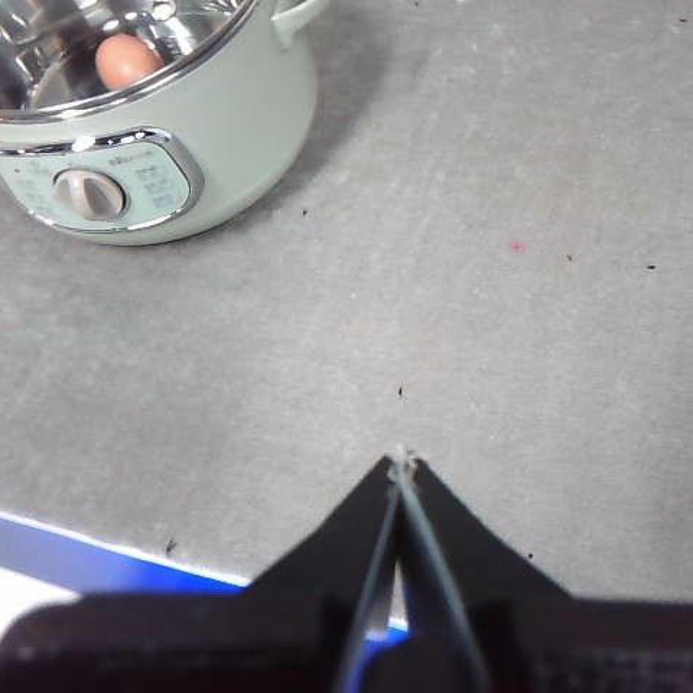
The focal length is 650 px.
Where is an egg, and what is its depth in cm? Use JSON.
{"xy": [124, 59], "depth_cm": 45.2}
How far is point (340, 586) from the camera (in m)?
0.080
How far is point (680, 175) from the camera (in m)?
0.460
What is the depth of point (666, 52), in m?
0.513
